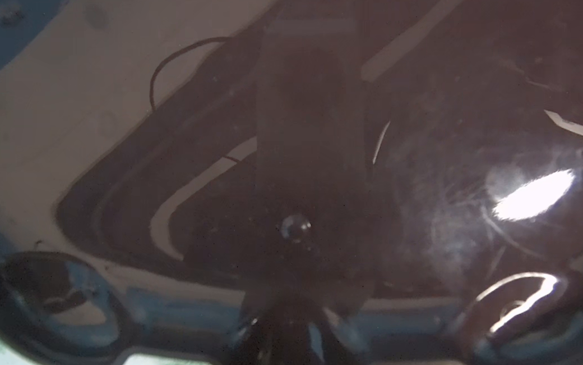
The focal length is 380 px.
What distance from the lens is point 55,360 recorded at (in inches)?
4.47

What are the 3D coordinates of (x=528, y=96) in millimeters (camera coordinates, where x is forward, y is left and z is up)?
(74, -45, 15)

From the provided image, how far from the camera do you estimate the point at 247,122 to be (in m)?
0.079

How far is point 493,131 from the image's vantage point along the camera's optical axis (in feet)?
0.249

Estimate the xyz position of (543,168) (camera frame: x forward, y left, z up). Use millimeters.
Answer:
(79, -52, 2)

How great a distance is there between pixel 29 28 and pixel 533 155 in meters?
0.107

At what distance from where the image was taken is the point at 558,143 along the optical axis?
0.077 metres

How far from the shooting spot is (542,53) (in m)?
0.071

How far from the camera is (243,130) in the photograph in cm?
8.0

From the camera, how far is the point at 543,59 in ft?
0.235

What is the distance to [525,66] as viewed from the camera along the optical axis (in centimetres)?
7.2

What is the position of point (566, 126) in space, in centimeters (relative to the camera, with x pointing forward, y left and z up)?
(7.6, -5.4, 1.0)

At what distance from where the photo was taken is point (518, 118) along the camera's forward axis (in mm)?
75
